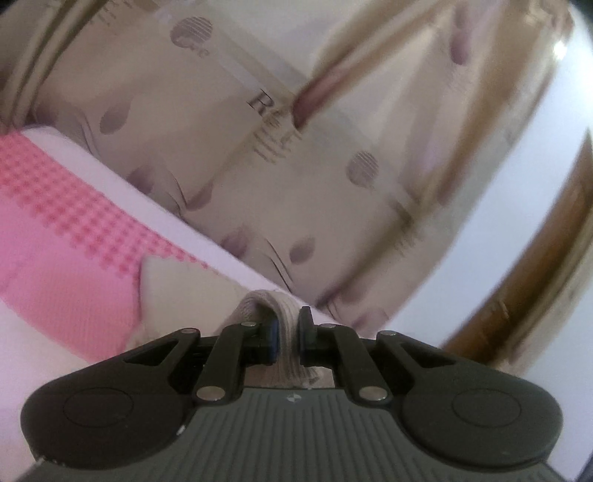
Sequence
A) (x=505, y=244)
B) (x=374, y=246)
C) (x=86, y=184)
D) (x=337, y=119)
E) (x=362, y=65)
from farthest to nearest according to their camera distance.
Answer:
(x=505, y=244)
(x=374, y=246)
(x=337, y=119)
(x=362, y=65)
(x=86, y=184)

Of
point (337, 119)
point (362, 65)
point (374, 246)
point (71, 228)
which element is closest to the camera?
point (71, 228)

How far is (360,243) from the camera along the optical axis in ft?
2.12

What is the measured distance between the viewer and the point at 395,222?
63.6 centimetres

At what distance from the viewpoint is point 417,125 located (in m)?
0.54

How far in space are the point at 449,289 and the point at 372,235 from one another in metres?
0.38

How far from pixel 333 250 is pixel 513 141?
64.0cm

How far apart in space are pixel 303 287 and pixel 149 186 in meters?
0.42

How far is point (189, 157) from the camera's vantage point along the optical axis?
0.49 metres

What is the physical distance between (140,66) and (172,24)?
10.2 centimetres

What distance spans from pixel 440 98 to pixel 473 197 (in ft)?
0.92

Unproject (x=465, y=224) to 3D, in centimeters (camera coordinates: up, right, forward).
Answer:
(6.5, 47.2, 66.8)

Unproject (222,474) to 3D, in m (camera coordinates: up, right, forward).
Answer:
(-0.040, -0.013, 0.036)

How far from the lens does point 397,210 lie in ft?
2.04

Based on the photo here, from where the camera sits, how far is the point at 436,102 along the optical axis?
20.23 inches

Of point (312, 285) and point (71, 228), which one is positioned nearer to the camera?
point (71, 228)

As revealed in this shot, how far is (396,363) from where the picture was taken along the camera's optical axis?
7.6 cm

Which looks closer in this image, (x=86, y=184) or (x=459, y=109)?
(x=86, y=184)

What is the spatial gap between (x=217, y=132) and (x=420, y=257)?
569 millimetres

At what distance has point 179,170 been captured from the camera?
0.50 meters

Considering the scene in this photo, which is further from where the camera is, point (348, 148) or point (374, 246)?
point (374, 246)

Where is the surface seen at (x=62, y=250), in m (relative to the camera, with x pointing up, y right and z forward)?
(-0.003, -0.284, 0.251)

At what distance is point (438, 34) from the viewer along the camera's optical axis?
0.43m
